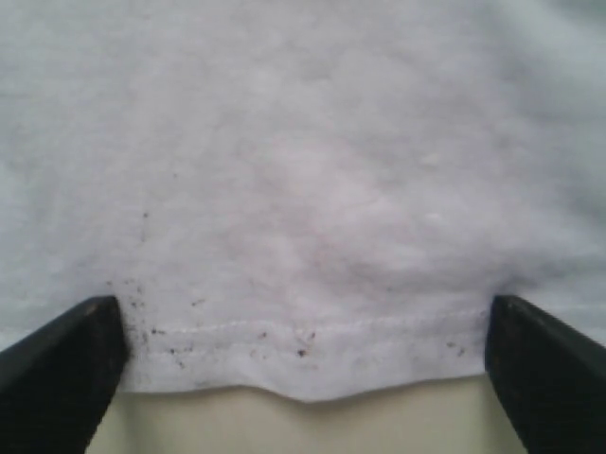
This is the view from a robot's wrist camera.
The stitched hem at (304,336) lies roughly 0.005 m from the fingertips.
